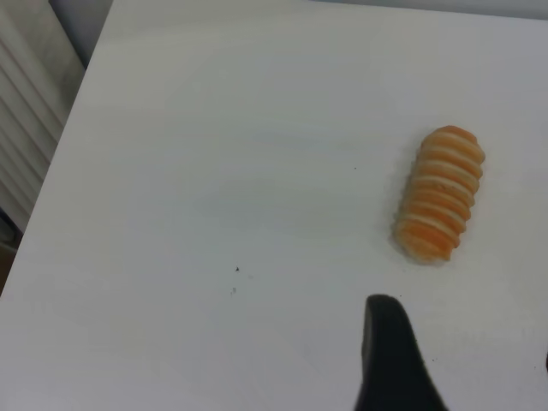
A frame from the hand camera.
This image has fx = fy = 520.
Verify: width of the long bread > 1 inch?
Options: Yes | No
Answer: Yes
